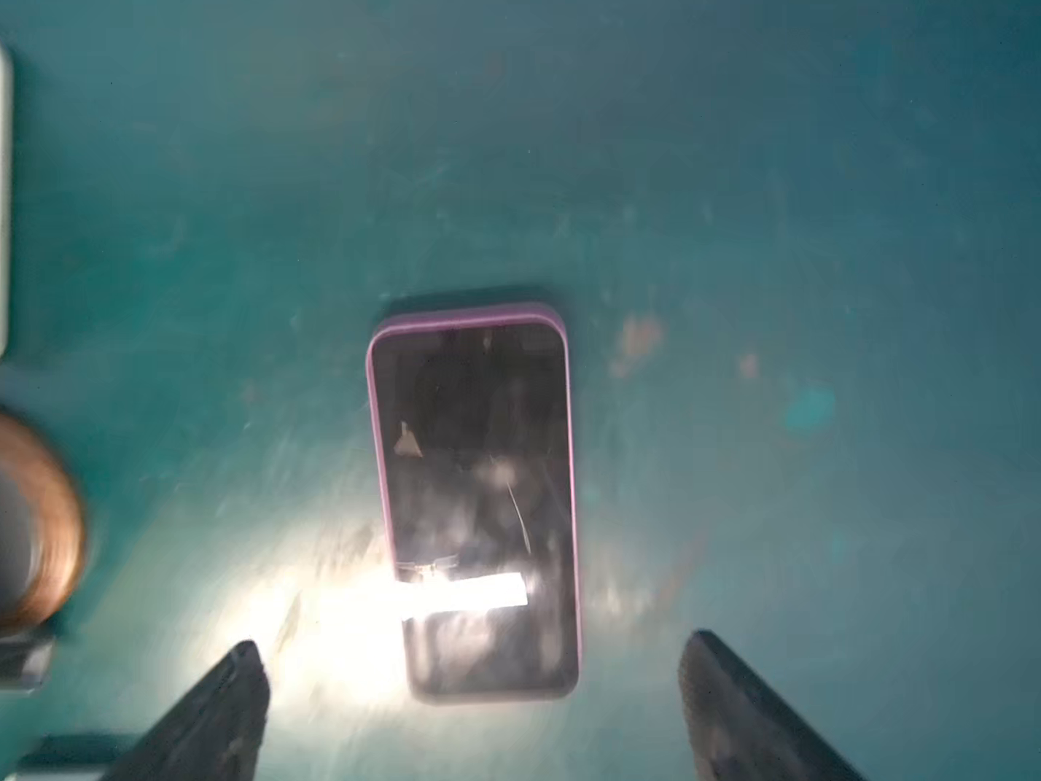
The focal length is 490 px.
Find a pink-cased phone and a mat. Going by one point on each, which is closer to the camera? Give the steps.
Pink-cased phone: pixel (472, 496), depth: about 19.1 cm
Mat: pixel (821, 208), depth: about 17.1 cm
Comparison: 17.1 < 19.1
Closer to the camera: mat
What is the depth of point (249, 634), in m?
0.209
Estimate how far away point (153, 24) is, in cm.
16.7
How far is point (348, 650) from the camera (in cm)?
20.9
